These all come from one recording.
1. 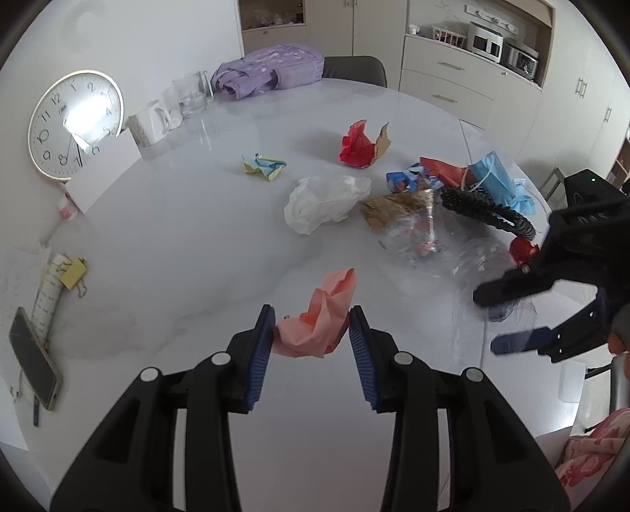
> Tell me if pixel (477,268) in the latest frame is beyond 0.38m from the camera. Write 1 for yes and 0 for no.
0
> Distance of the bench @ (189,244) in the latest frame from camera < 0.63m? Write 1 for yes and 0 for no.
1
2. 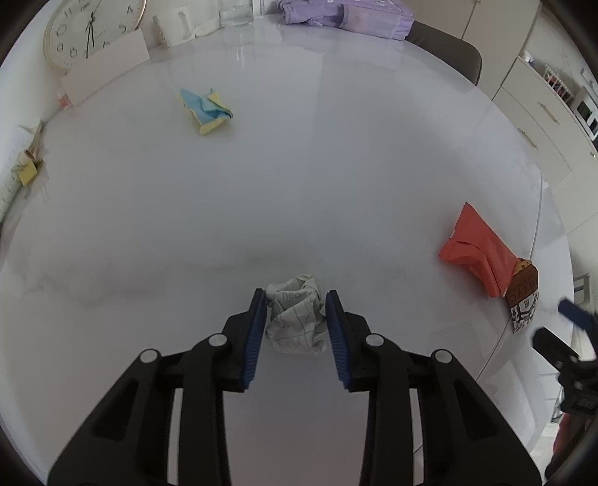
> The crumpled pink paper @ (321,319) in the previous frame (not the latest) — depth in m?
0.102
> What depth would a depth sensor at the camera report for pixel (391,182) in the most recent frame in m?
0.170
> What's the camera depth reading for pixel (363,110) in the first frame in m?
0.488
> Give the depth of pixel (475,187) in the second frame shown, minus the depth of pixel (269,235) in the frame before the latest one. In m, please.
-0.095
